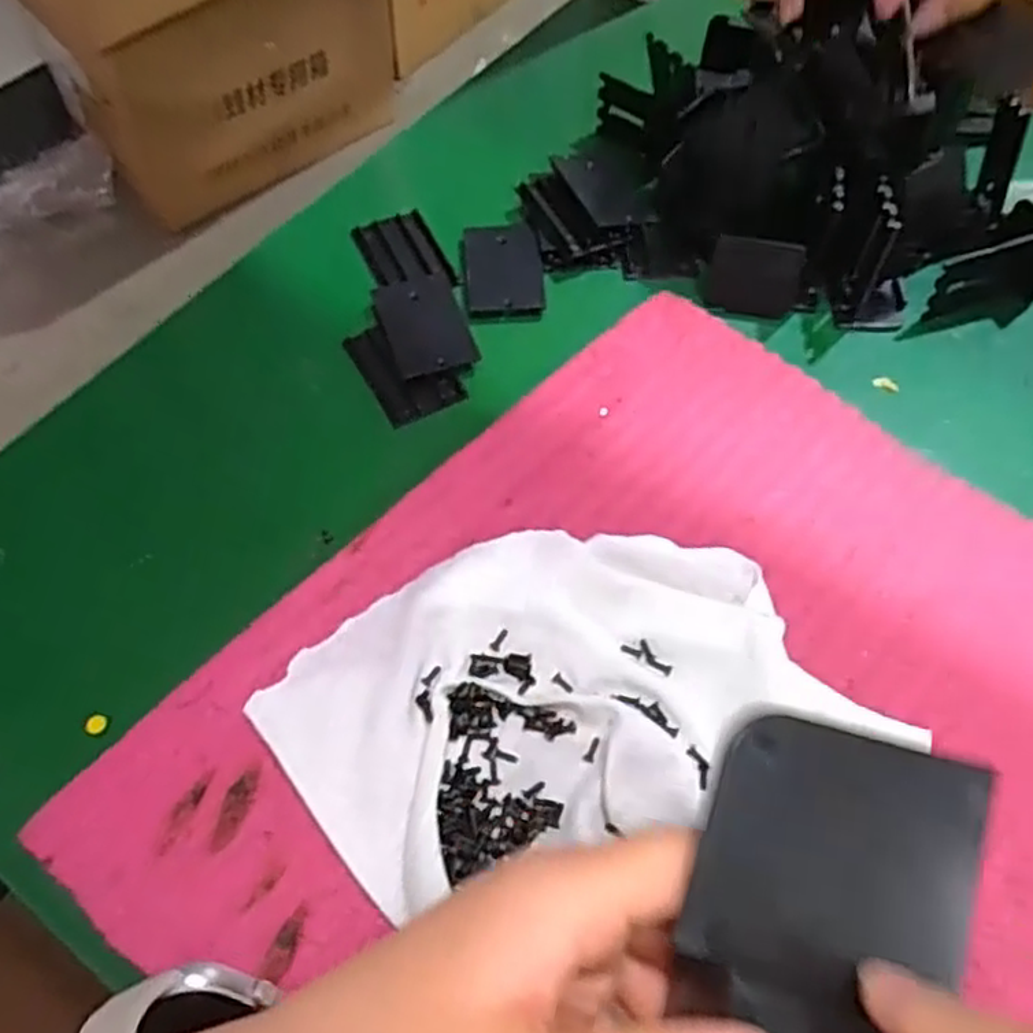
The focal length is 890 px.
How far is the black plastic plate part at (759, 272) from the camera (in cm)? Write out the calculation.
Opposite edges: (699, 277), (803, 277)
True size ~ 4.7 cm
Apparent size = 803 - 699 = 104 px
Distance from the camera = focal length * true size / apparent size = 890 * 4.7 / 104 = 40.2 cm
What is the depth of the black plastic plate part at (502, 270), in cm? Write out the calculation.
Opposite edges: (509, 223), (508, 317)
True size ~ 4.4 cm
Apparent size = sqrt((509 - 508)**2 + (317 - 223)**2) = 94 px
Distance from the camera = focal length * true size / apparent size = 890 * 4.4 / 94 = 41.7 cm
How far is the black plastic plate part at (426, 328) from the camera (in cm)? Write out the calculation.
Opposite edges: (404, 281), (441, 373)
True size ~ 4.5 cm
Apparent size = sqrt((441 - 404)**2 + (373 - 281)**2) = 99 px
Distance from the camera = focal length * true size / apparent size = 890 * 4.5 / 99 = 40.5 cm
